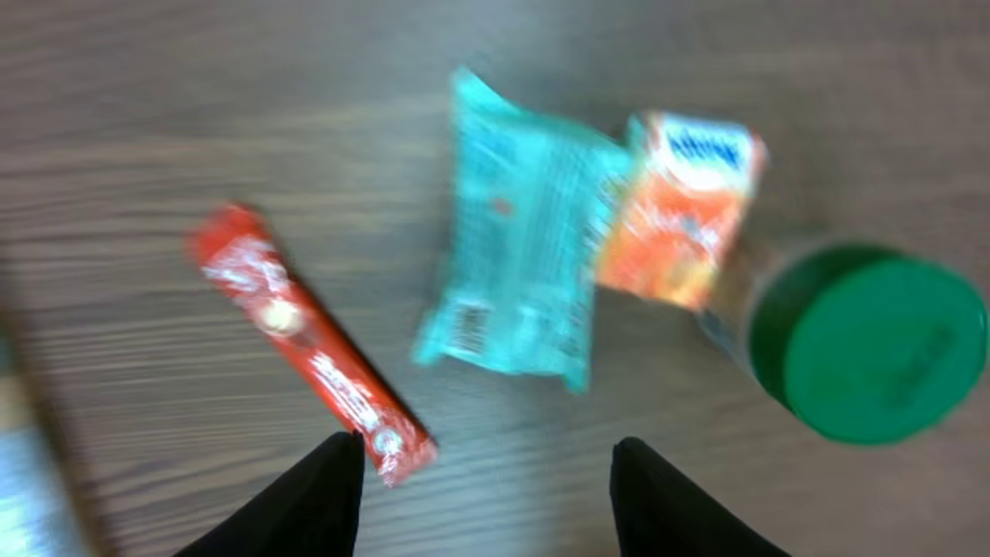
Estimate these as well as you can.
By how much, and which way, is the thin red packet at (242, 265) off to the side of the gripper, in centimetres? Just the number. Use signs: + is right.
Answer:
-11.6
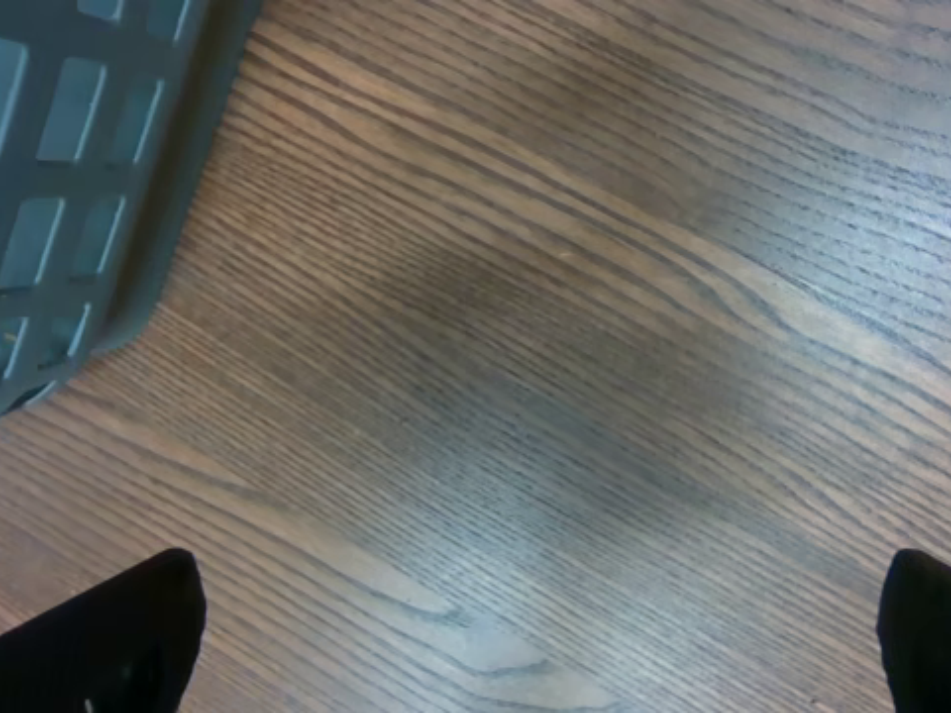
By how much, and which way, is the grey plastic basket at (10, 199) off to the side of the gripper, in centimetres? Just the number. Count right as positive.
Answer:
-12.5
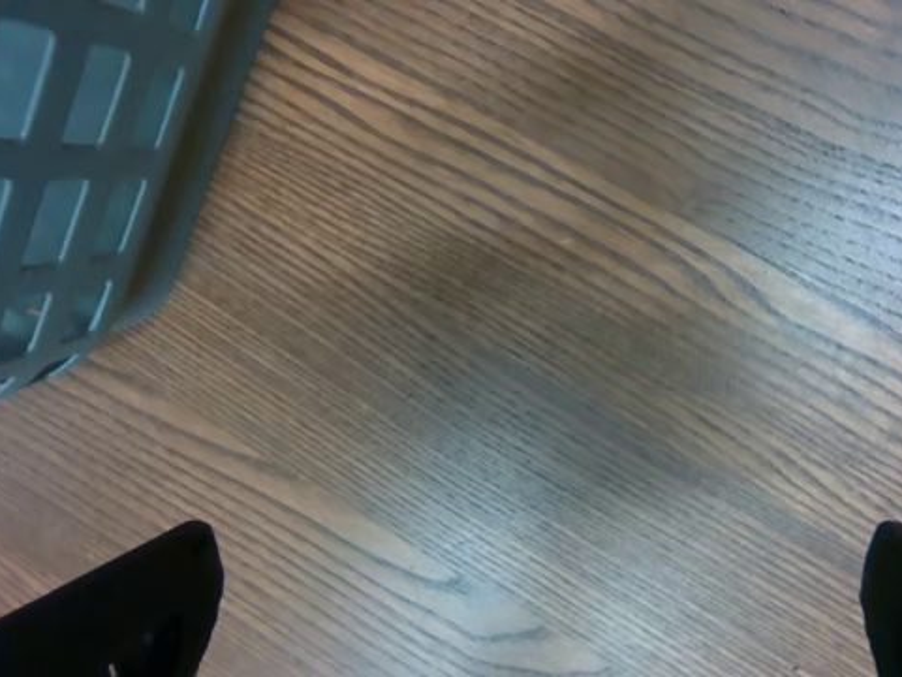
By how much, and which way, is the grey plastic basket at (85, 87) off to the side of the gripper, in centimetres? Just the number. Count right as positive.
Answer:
-11.8
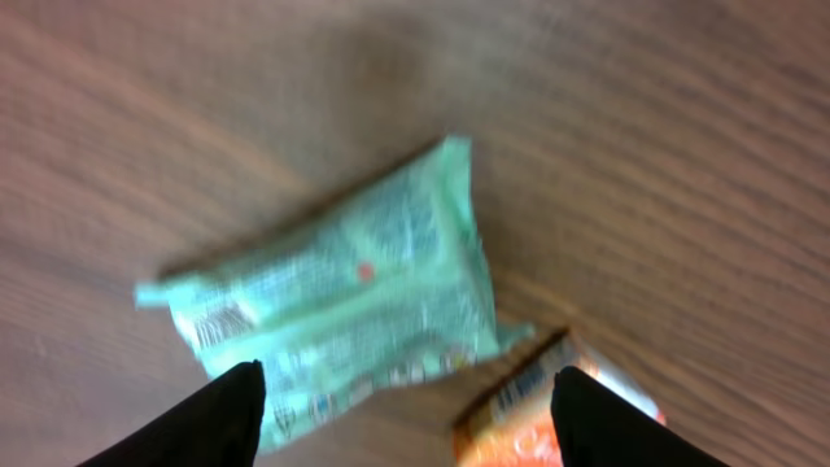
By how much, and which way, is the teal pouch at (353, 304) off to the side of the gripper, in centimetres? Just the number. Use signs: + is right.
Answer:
-2.2
